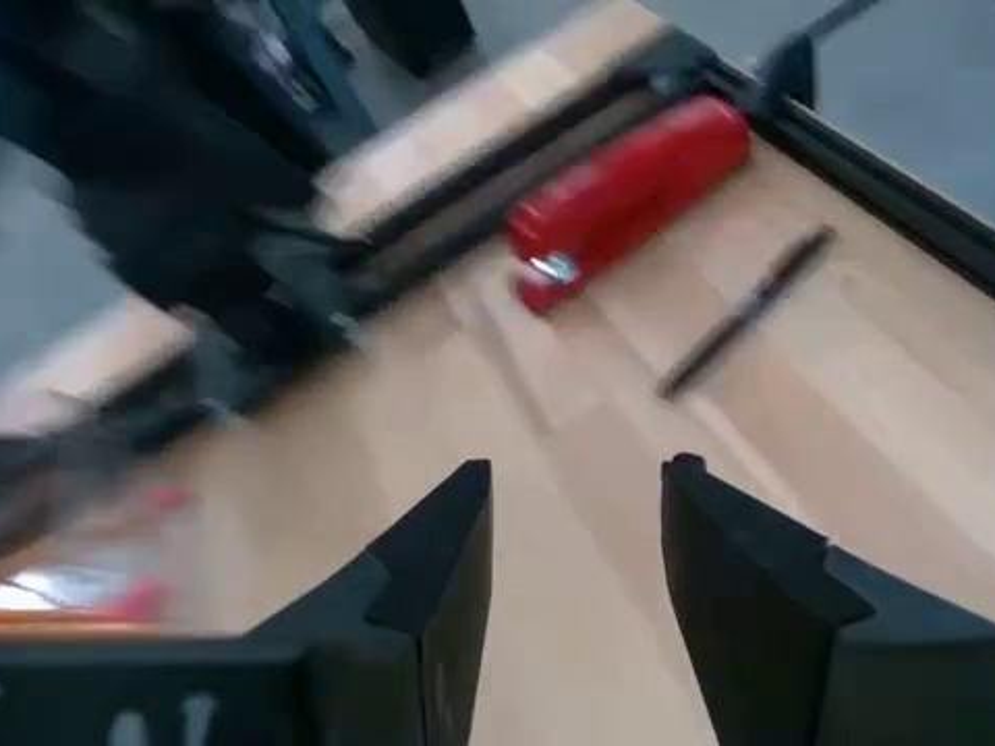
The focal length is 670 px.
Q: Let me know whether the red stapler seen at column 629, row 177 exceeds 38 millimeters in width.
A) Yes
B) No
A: A
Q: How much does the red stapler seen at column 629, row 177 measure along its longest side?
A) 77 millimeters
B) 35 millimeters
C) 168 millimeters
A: C
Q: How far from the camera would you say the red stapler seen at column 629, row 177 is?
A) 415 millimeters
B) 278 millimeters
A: A
